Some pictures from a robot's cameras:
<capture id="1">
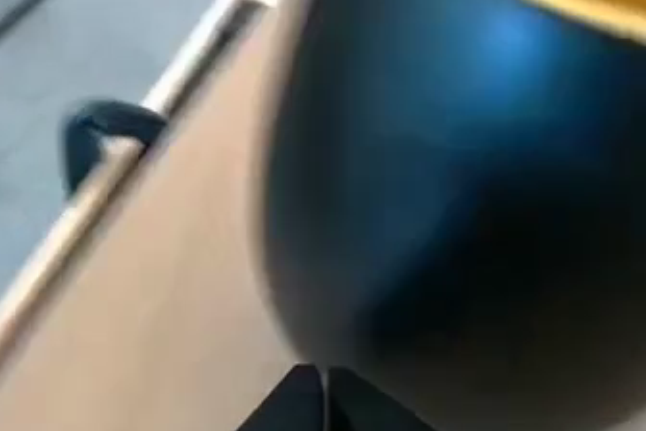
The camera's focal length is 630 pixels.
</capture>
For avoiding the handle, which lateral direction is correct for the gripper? Right.
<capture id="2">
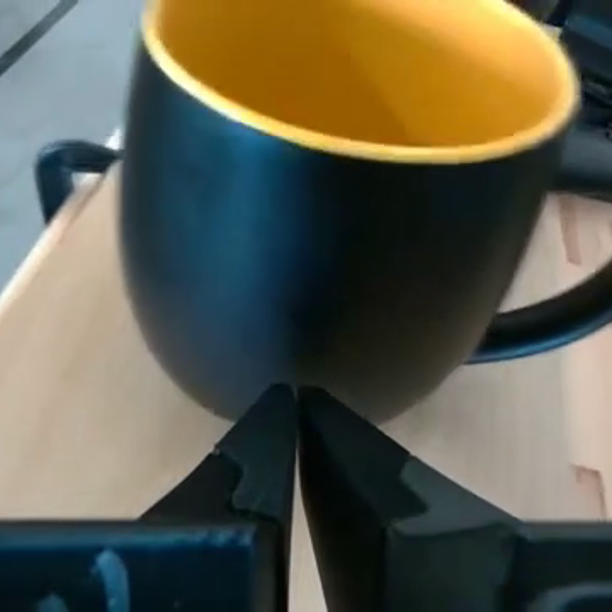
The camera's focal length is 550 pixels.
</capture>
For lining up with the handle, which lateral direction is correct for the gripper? Right.
